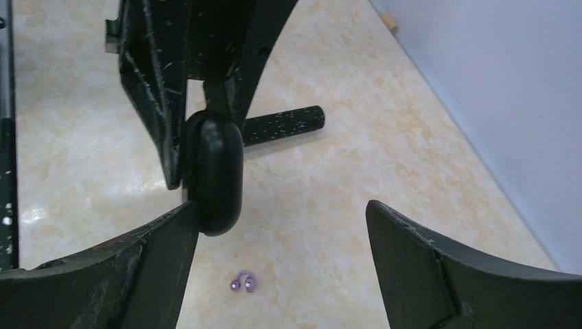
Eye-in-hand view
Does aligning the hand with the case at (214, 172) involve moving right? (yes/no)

No

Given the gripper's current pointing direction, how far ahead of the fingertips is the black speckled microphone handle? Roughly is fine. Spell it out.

Twenty-six centimetres

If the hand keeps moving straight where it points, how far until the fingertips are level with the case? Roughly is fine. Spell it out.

One centimetre

